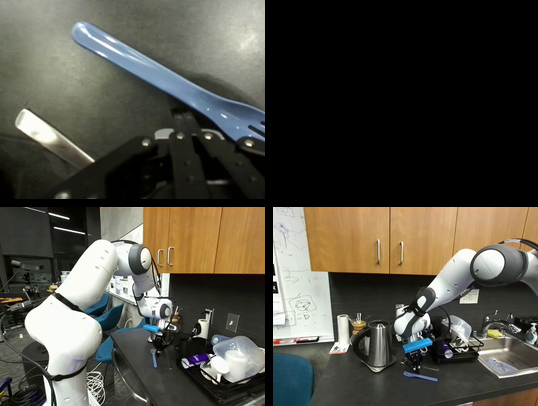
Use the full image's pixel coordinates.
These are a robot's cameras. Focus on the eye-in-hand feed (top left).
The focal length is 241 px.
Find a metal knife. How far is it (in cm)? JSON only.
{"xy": [52, 137], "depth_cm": 19.6}
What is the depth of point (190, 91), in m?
0.167
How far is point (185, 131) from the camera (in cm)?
13.3
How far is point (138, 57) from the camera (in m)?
0.174
